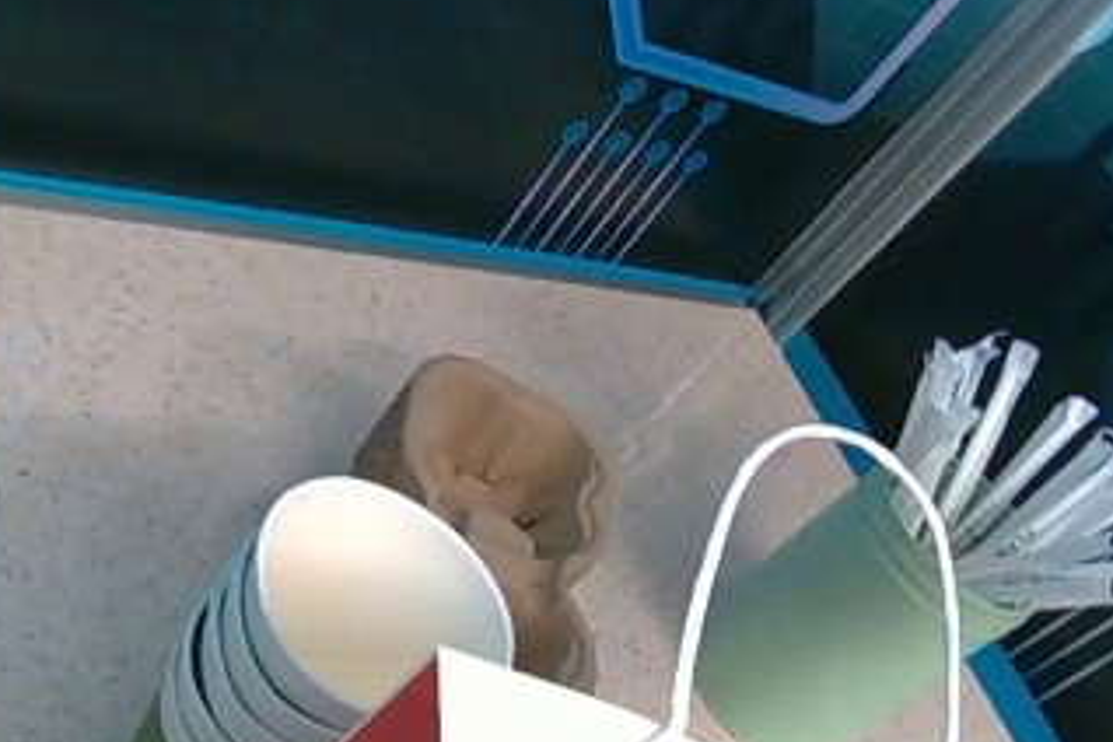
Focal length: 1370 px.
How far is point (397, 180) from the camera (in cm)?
82.6
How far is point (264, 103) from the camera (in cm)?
73.8
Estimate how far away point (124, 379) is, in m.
0.651
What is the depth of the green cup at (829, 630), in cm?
69.2
